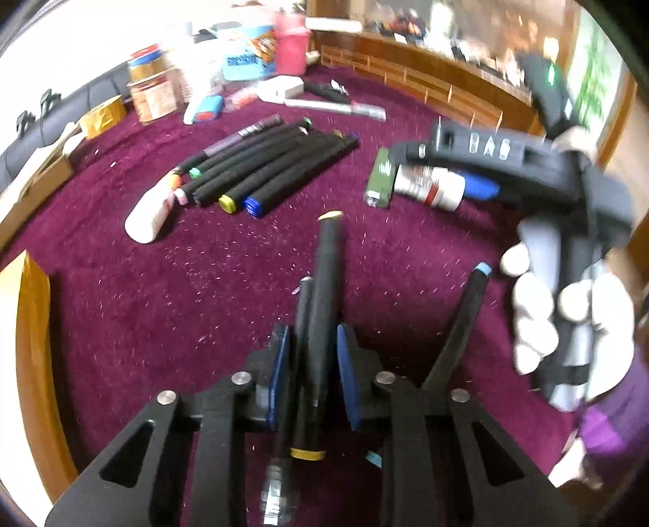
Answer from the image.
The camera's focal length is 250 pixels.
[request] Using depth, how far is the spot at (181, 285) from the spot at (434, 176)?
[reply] The distance is about 203mm.
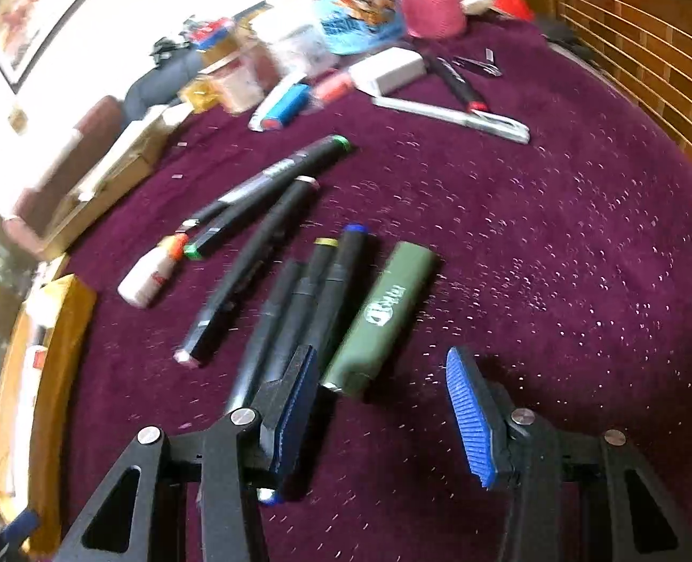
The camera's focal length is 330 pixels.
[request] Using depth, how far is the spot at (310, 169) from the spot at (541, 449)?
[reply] The distance is about 230mm.
